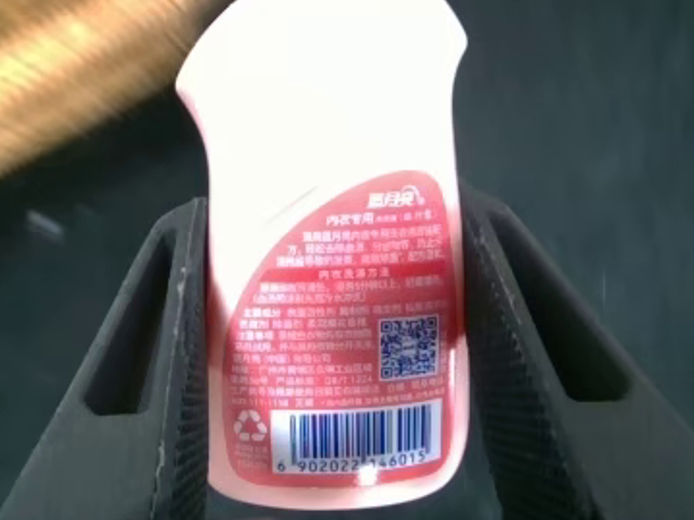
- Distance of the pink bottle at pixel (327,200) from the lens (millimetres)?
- 98 millimeters
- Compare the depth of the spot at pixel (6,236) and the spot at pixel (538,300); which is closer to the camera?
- the spot at pixel (538,300)
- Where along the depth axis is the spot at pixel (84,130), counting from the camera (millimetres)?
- 210 millimeters
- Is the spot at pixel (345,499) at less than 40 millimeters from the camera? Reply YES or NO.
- NO
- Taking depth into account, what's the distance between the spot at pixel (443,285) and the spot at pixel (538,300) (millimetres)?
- 15 millimeters
